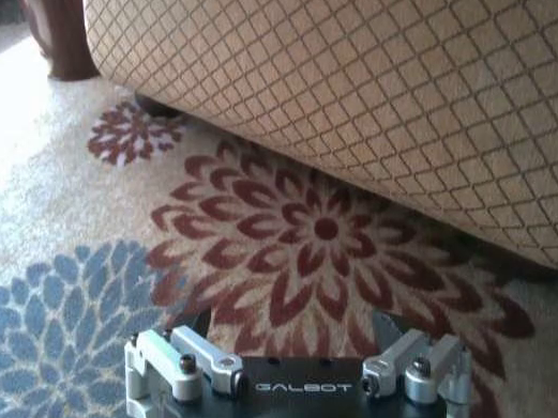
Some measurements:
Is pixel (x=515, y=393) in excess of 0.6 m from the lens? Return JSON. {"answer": false}
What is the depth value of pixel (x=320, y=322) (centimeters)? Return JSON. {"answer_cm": 45.0}
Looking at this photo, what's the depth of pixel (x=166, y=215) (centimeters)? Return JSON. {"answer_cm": 56.6}
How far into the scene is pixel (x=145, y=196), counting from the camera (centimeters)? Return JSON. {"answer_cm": 59.5}
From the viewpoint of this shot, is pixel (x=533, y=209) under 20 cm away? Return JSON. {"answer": false}
